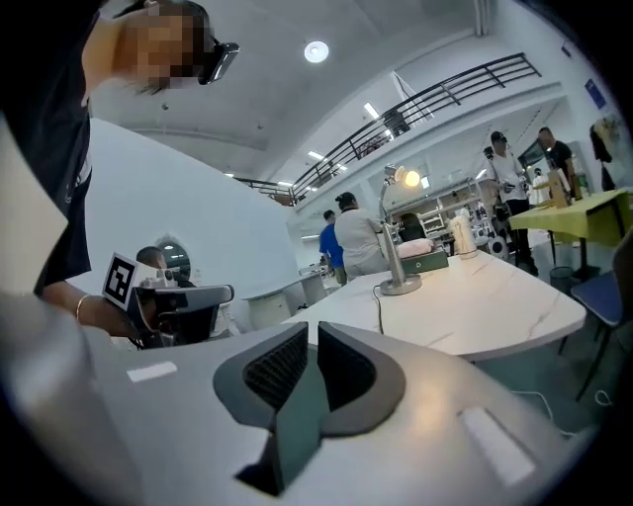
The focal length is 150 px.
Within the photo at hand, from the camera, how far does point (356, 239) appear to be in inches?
52.27

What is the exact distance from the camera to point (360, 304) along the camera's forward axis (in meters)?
0.46

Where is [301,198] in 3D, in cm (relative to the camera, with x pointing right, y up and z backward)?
(-38.3, 197.9, -540.3)

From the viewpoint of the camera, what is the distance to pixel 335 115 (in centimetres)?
410.1

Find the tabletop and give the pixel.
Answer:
(475, 297)

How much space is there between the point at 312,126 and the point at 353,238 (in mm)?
4612

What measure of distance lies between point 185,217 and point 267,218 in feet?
3.86

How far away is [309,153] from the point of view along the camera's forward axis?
19.023 ft

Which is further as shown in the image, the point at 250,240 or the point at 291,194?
the point at 291,194

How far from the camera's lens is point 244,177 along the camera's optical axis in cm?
677.8

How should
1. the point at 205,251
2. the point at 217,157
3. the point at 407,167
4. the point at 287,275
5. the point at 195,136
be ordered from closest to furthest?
the point at 205,251 < the point at 287,275 < the point at 407,167 < the point at 195,136 < the point at 217,157

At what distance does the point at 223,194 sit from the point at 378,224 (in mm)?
2026

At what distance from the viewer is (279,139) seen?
4782 mm

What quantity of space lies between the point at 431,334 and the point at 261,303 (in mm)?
1379

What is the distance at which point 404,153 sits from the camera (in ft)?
7.76

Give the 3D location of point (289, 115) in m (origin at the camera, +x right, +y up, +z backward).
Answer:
(-0.738, 4.555, -3.969)

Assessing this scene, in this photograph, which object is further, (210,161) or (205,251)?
(210,161)

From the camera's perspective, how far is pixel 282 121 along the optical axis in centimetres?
424.1
